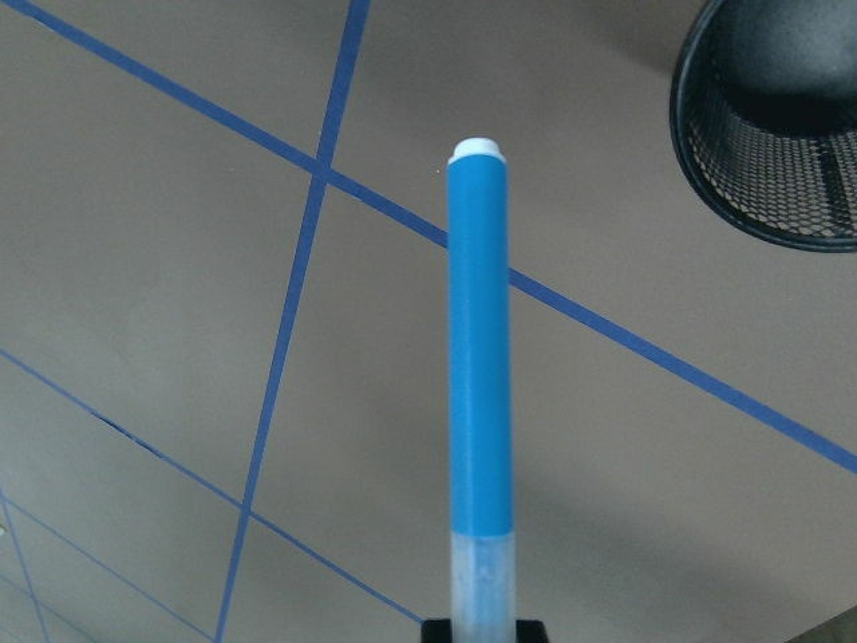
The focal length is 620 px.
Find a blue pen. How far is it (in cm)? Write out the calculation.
Pixel: (480, 405)
Endpoints: (451, 390), (509, 390)
Apparent size = 509 - 451 = 58 px
True size: about 1.4 cm
Depth = focal length * true size / apparent size = 620 * 1.4 / 58 = 15.0 cm
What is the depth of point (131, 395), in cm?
59.8
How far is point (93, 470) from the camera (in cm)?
72.9
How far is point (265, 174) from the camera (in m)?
0.385
